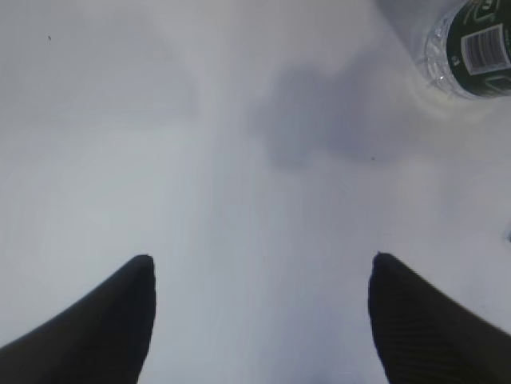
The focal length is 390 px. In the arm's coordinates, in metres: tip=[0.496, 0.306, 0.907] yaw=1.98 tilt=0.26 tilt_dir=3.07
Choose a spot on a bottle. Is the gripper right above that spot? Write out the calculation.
Bottle: at (467, 51)
Where the gripper would land: (234, 201)
Gap right in the picture ≈ 0.119 m
Gap up in the picture ≈ 0.086 m
Picture right, in the arm's axes = (cos(yaw), sin(yaw)) = (cos(1.98), sin(1.98)) = (-0.398, 0.917)
Picture up, in the arm's axes = (-sin(yaw), cos(yaw)) = (-0.917, -0.398)
Move = gap right × picture right + gap up × picture up = 0.119 × (-0.398, 0.917) + 0.086 × (-0.917, -0.398) = (-0.126, 0.075) m
Goal = tip + move = (0.496, 0.306) + (-0.126, 0.075) = (0.370, 0.381) m
Length of the move = √((-0.126)² + 0.075²) = 0.147 m
Lined up (within 0.02 m)? 0.147 ≥ 0.02, so no
